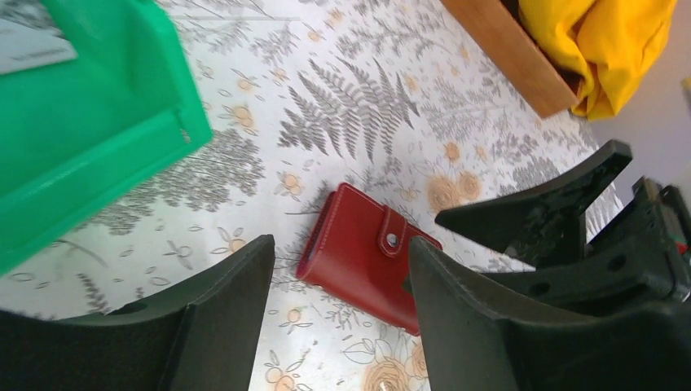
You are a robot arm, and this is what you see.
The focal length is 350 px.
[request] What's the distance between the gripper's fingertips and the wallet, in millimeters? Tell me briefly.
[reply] Around 93 mm to the wallet.
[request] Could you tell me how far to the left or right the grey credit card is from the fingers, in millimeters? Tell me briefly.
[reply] Roughly 171 mm left.
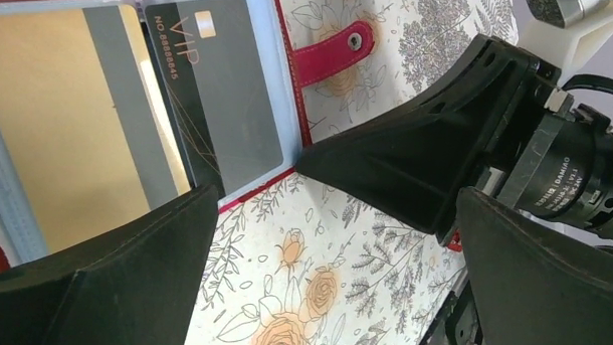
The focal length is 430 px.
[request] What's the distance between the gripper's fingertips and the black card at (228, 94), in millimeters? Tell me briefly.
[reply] Around 80 mm to the black card at (228, 94).
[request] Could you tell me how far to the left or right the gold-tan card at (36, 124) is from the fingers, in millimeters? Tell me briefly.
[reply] Roughly 97 mm left.
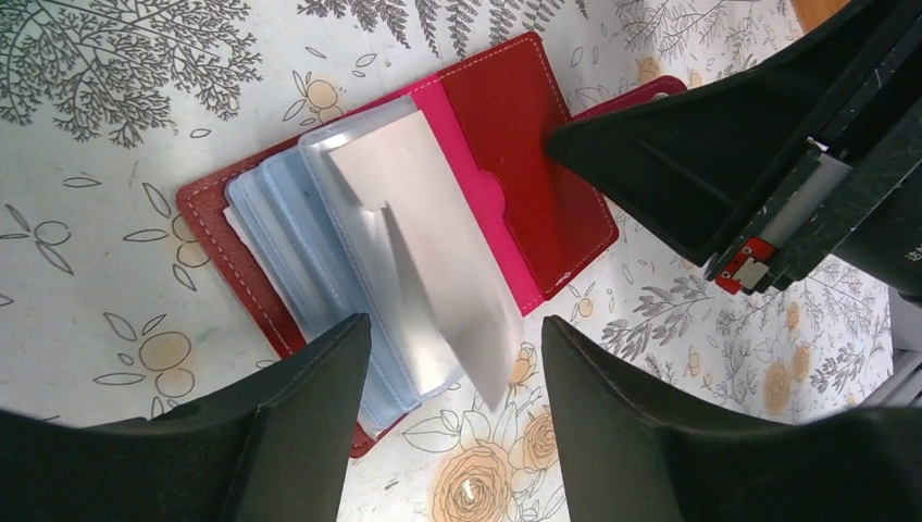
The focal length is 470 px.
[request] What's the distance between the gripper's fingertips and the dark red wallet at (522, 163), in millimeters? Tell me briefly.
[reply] Around 84 mm to the dark red wallet at (522, 163).
